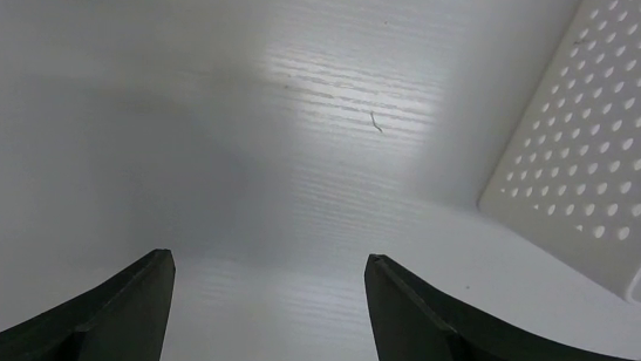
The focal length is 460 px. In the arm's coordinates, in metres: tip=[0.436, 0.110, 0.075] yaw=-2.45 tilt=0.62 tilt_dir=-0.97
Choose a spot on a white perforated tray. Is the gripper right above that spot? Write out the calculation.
White perforated tray: at (582, 169)
Spot straight below the gripper: (255, 198)
Error right in the picture ≈ 0.130 m
Error up in the picture ≈ 0.022 m
Picture right, in the arm's axes = (cos(yaw), sin(yaw)) = (cos(-2.45), sin(-2.45)) = (-0.770, -0.638)
Picture up, in the arm's axes = (-sin(yaw), cos(yaw)) = (0.638, -0.770)
Move = error right × picture right + error up × picture up = 0.130 × (-0.770, -0.638) + 0.022 × (0.638, -0.770) = (-0.086, -0.100) m
Target = tip + move = (0.436, 0.110) + (-0.086, -0.100) = (0.350, 0.010) m
Distance to move = √((-0.086)² + (-0.100)²) = 0.132 m
Lined up (within 0.02 m)? 0.132 ≥ 0.02, so no
